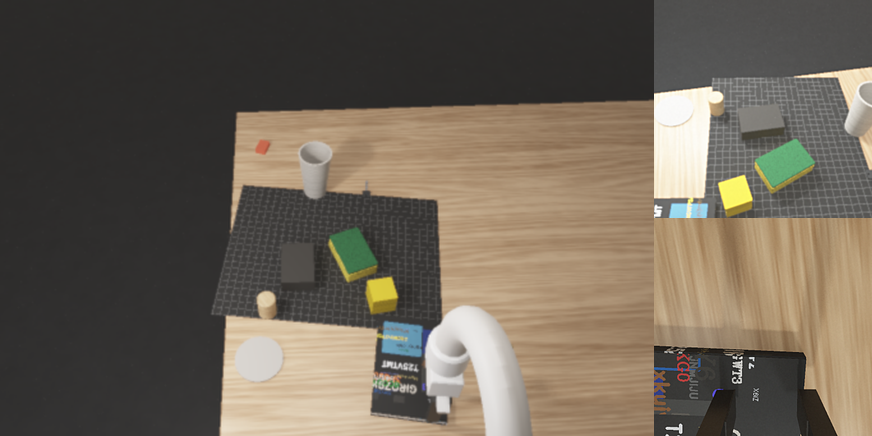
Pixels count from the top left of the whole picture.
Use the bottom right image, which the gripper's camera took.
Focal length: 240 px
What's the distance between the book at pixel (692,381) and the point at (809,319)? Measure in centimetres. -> ~9.1 centimetres
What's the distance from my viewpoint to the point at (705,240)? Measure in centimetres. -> ~16.1 centimetres
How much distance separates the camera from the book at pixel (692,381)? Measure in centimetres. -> ~16.2 centimetres
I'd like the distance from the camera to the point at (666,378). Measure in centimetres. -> ~16.2 centimetres
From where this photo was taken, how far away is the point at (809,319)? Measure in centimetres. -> ~16.9 centimetres
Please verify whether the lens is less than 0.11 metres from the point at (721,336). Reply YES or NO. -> NO
